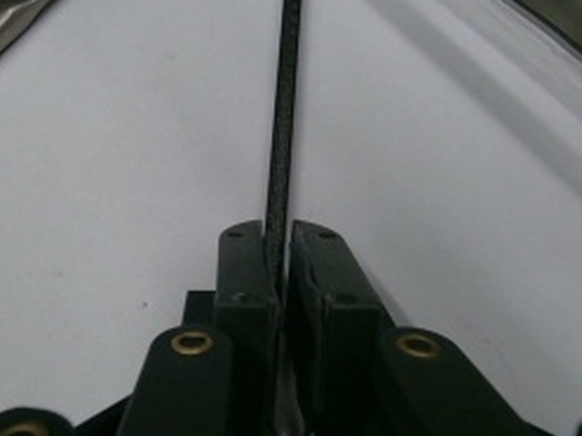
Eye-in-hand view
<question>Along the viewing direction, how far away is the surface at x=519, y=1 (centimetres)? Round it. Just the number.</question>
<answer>15</answer>
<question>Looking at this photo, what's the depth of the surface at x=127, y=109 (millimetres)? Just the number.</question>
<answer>136</answer>
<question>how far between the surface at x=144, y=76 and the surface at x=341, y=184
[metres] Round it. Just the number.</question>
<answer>0.06</answer>
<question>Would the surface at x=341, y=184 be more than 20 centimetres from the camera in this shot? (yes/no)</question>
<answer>no</answer>
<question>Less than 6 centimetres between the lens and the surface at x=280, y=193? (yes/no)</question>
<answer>no</answer>
